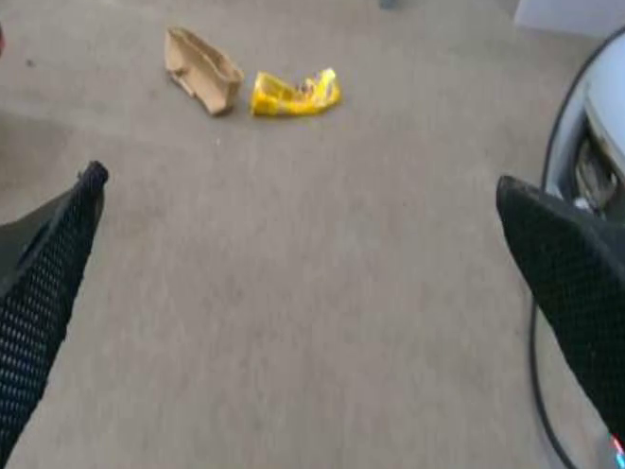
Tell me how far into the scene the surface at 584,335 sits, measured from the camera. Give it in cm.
I'd say 9.9 centimetres.

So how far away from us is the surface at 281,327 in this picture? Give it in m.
Roughly 0.572 metres.

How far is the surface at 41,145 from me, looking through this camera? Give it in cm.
The depth is 71.4 centimetres.

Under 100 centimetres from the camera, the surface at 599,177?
Yes

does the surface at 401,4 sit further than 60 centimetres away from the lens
Yes

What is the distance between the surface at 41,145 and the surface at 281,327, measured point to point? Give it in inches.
Somewhere around 18.5 inches.

